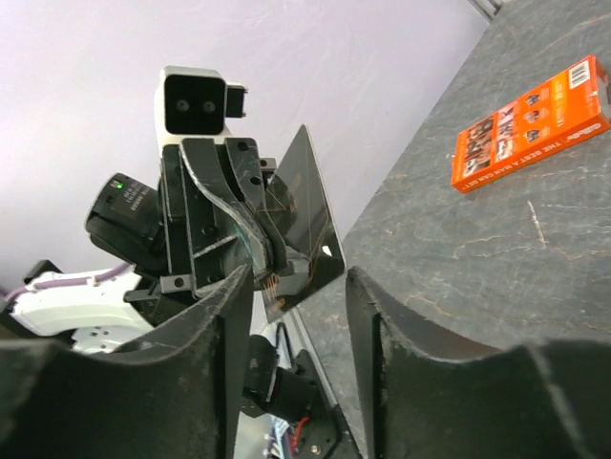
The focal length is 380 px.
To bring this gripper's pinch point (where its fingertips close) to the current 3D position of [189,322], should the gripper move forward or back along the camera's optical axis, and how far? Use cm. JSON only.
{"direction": "back", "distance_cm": 5.9}

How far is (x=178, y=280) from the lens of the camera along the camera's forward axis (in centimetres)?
23.0

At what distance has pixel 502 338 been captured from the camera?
343 millimetres

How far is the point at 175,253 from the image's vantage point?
238 millimetres

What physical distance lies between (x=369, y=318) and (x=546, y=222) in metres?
0.355

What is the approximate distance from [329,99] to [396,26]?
19.6 centimetres

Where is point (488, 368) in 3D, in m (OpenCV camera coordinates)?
(0.016, 0.012, 0.033)

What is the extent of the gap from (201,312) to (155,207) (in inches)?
8.78

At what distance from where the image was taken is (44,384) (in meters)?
0.032

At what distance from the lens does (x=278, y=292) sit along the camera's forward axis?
16.4 centimetres

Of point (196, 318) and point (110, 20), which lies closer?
point (196, 318)

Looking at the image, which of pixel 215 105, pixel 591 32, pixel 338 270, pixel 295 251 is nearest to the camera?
pixel 338 270

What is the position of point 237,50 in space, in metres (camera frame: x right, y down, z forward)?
(-0.122, -0.331, 0.683)

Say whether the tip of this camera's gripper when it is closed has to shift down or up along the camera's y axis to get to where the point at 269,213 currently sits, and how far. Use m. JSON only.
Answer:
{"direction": "up", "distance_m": 0.025}

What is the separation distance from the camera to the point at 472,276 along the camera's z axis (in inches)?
16.27

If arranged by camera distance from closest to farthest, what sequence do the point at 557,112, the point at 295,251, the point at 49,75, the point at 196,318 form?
the point at 196,318, the point at 295,251, the point at 557,112, the point at 49,75

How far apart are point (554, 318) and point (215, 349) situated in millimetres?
336

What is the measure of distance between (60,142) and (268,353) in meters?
0.519

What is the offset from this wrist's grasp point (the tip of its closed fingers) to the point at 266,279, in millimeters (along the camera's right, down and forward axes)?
(-15, 5, 24)

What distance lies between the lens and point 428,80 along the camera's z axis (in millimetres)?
773

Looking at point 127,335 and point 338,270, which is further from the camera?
point 127,335

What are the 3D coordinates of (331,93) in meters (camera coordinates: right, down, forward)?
(0.055, -0.272, 0.738)

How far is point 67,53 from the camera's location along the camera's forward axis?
621 millimetres

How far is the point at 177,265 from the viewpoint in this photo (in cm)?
23.6

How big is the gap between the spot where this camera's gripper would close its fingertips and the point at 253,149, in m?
0.127

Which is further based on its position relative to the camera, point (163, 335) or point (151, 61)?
point (151, 61)

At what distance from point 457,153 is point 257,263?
17.32 inches
